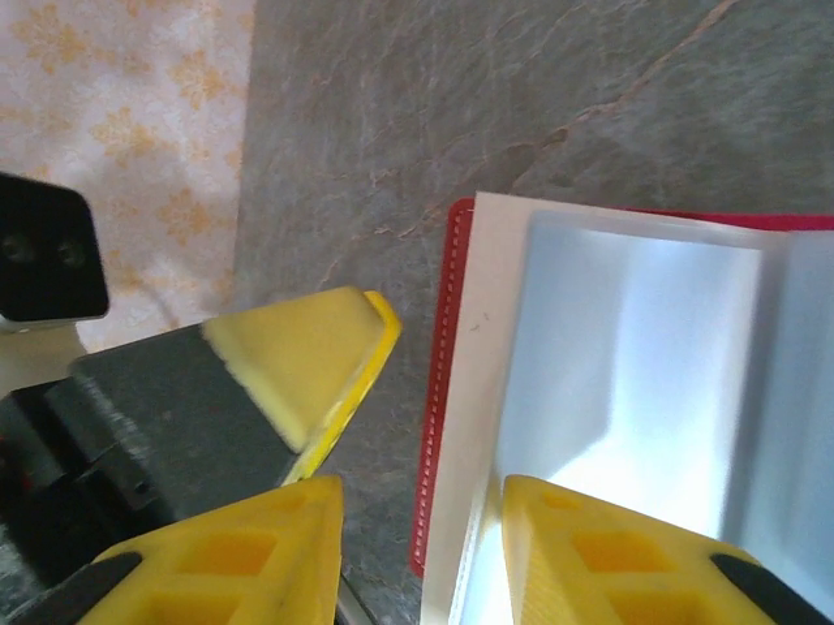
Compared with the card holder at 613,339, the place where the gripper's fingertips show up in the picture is lower.
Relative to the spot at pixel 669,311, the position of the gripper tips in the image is lower.
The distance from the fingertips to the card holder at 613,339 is 4.8 centimetres.
